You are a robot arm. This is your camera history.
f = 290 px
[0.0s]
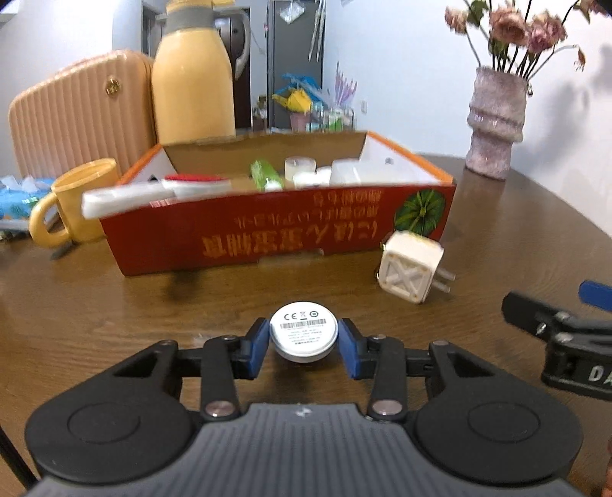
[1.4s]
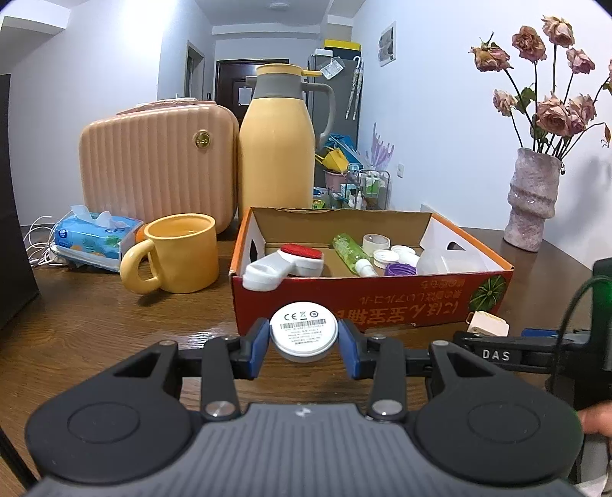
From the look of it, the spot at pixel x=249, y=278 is 7.7 inches from the camera.
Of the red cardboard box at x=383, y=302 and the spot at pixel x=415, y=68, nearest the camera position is the red cardboard box at x=383, y=302.
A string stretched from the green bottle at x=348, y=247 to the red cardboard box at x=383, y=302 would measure 6.2 inches.
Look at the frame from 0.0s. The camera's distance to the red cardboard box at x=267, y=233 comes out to 9.1 inches.
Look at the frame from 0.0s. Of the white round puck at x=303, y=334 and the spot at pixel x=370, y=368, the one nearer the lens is the spot at pixel x=370, y=368.
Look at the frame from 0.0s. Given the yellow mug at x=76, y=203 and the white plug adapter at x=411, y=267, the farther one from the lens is the yellow mug.
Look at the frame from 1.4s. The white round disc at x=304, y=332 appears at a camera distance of 5.6 inches.
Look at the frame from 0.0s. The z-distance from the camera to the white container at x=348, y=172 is 9.9 inches.
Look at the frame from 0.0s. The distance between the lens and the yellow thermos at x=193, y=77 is 13.6 inches.
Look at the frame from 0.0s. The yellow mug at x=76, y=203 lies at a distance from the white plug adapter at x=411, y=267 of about 13.8 inches.
